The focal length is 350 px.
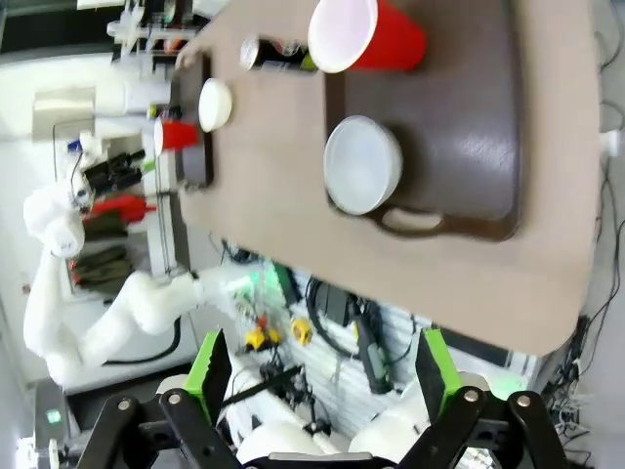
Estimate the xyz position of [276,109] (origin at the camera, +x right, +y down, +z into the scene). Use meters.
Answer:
(-0.076, -0.246, 0.628)

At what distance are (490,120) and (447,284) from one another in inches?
7.87

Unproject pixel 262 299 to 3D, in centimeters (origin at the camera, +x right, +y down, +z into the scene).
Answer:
(-17.6, 18.2, 110.8)

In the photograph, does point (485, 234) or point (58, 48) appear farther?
point (58, 48)

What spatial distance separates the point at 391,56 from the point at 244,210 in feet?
1.777

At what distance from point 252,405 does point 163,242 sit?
3.609 m

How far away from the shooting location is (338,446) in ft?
2.878

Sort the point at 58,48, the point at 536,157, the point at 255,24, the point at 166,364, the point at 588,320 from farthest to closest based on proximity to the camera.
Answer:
1. the point at 166,364
2. the point at 58,48
3. the point at 588,320
4. the point at 255,24
5. the point at 536,157

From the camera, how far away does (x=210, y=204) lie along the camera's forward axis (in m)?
0.966

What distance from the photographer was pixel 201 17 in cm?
273.9

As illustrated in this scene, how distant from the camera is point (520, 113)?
28.6 centimetres

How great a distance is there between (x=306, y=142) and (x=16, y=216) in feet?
13.882

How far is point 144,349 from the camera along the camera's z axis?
415.2 centimetres

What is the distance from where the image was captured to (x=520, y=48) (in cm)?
27.4

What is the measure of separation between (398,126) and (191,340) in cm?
496.2

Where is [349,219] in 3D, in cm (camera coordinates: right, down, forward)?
(4.8, -3.4, 53.2)

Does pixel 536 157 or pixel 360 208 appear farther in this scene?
pixel 360 208

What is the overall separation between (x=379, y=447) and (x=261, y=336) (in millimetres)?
680

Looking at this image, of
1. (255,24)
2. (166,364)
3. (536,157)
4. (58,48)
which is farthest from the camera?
(166,364)

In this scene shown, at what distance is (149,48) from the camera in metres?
2.868

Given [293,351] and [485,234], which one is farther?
[293,351]

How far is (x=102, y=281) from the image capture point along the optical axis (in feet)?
11.821

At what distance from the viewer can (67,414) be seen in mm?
3074
